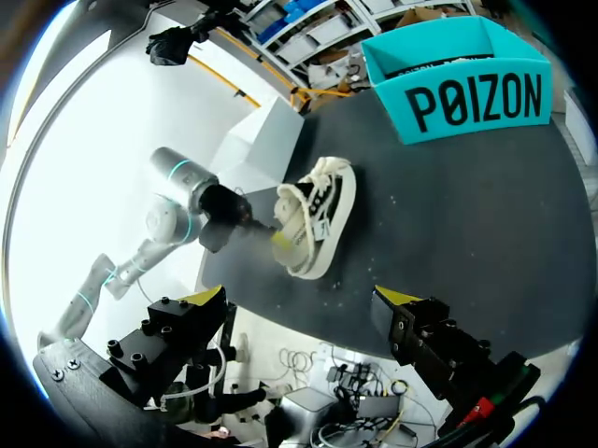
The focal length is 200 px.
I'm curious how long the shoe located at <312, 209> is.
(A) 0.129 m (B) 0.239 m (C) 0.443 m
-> B
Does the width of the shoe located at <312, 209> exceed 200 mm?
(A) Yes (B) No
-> B
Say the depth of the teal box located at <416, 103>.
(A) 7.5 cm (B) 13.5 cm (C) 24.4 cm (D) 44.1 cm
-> C
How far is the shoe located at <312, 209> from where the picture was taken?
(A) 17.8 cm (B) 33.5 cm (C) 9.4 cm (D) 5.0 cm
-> B
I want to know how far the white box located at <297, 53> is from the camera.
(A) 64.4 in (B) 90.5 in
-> A
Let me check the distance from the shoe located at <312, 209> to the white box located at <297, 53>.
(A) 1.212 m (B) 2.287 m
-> B
